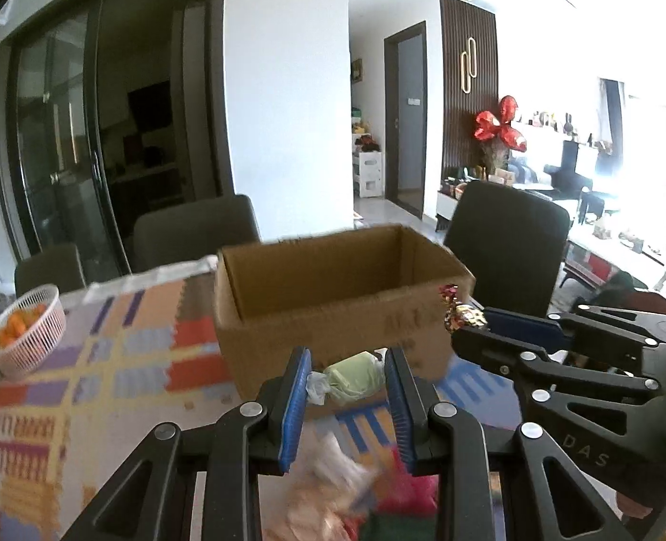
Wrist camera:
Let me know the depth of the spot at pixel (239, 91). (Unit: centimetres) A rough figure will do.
110
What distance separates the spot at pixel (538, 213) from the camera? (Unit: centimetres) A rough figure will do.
62
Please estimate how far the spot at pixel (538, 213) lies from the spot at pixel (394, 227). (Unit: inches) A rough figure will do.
21
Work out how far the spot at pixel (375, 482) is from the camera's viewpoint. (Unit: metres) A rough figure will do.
0.22
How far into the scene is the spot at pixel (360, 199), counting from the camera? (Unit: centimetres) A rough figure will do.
368
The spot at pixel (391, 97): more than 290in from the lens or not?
No
